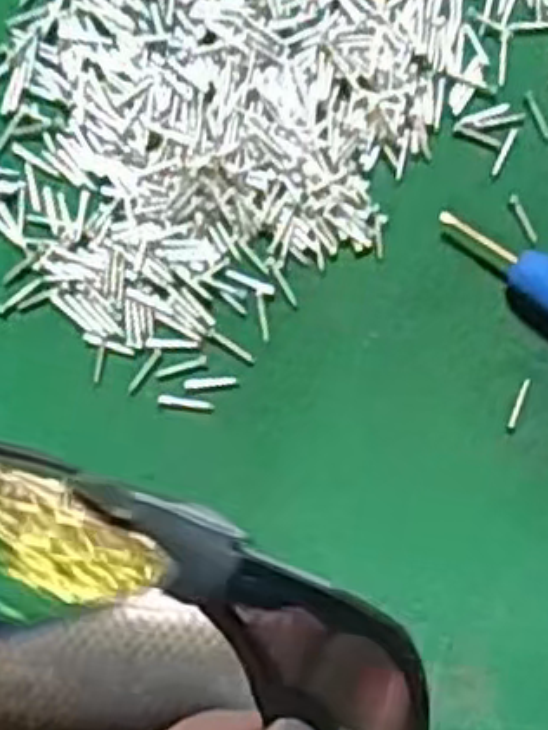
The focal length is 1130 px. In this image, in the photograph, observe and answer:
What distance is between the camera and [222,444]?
26.2 cm

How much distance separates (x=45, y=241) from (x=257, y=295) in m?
0.049

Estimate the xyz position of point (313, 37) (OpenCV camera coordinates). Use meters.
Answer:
(0.010, -0.075, 0.275)

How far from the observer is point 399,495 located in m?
0.260

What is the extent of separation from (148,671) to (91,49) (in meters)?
0.142

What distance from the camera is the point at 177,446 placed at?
263mm

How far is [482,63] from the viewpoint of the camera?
0.274 meters

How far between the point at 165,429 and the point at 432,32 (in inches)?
4.41

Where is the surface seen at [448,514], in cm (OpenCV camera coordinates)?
(4.0, 3.5, 25.9)

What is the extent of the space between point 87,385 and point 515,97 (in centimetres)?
12.1

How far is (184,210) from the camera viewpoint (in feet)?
0.885

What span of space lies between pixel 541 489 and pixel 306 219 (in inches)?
3.29

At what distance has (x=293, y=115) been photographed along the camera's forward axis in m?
0.272

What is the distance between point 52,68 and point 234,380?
0.269 feet

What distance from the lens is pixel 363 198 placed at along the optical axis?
27.0 cm

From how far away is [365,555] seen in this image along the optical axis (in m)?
0.257

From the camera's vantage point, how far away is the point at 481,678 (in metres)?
0.251

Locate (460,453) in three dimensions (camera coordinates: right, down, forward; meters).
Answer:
(0.044, 0.021, 0.262)
